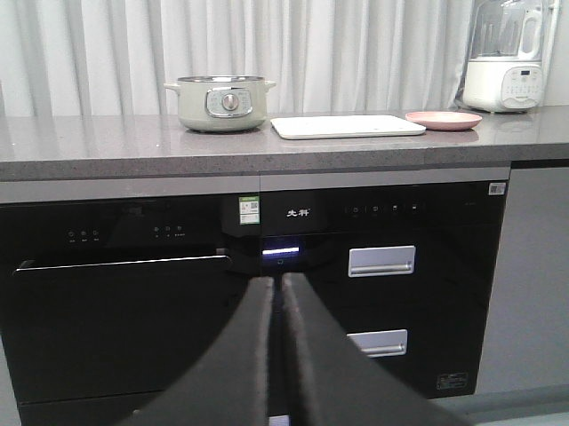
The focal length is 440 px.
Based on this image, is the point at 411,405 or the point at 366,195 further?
the point at 366,195

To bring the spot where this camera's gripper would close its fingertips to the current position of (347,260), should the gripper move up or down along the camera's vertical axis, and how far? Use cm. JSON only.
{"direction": "down", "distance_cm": 13.2}

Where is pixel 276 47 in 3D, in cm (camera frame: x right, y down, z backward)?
(0.8, -49.3, -149.2)

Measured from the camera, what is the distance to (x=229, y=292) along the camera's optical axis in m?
1.039

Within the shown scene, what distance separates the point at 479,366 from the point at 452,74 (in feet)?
3.224

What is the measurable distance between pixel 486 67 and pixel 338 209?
81.4 centimetres

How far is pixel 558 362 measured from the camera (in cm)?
124.3

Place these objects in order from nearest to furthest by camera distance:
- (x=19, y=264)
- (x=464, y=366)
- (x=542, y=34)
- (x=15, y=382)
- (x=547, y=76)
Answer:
(x=19, y=264) < (x=15, y=382) < (x=464, y=366) < (x=542, y=34) < (x=547, y=76)

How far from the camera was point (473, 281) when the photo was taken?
1121 mm

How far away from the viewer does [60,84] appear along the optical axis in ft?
4.776

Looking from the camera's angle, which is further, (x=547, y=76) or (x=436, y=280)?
(x=547, y=76)

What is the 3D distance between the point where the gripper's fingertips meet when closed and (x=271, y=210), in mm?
873

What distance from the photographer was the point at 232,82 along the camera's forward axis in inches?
43.33

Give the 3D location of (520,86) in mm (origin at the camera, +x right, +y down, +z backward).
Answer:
(780, -339, -1408)

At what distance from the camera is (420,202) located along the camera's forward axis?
1.034 m

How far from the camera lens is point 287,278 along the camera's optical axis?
4.40 inches

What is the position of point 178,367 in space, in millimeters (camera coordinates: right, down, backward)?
(-235, 428, -1082)

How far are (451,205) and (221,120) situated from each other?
1.952ft

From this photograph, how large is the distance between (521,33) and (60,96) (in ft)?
4.964

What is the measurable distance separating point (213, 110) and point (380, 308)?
0.652 m

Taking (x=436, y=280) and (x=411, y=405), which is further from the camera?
(x=436, y=280)

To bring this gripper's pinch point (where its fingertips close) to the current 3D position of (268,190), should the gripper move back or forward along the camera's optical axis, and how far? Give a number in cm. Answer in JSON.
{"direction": "forward", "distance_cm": 85.5}

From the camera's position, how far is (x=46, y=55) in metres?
1.428

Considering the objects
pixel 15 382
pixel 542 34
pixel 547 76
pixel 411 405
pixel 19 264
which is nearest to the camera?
pixel 411 405

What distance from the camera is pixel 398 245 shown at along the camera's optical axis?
3.487 feet

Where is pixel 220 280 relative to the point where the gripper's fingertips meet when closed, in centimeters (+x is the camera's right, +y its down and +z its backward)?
(-12.7, 17.3, -90.5)

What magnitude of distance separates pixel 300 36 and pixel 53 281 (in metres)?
1.061
